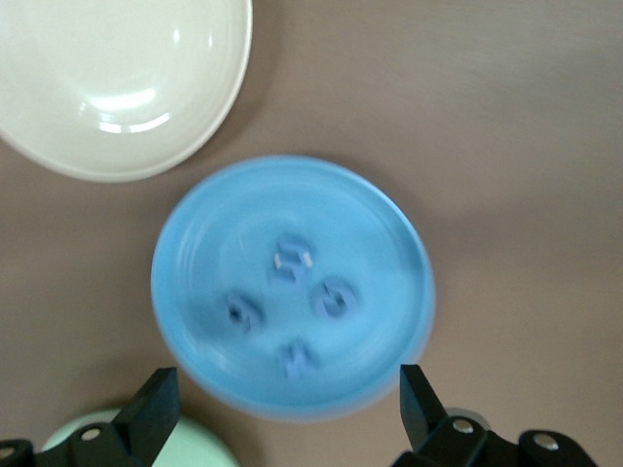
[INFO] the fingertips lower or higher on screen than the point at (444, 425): higher
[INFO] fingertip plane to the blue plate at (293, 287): 0.124 m
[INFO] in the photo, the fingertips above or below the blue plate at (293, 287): below
